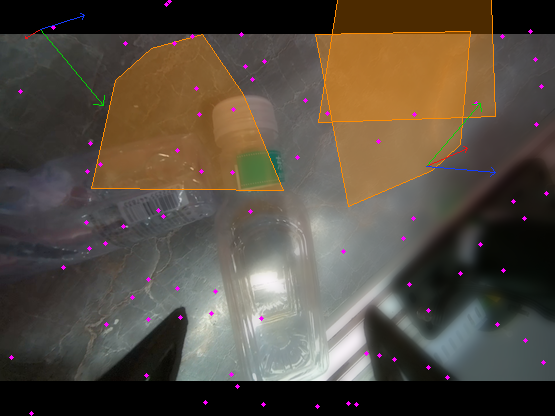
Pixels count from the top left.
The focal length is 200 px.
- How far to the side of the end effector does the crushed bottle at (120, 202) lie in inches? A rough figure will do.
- left by 3 inches
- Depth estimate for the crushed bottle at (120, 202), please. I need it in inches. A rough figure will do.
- 4 inches
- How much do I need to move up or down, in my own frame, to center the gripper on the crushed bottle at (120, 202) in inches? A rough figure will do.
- up by 2 inches
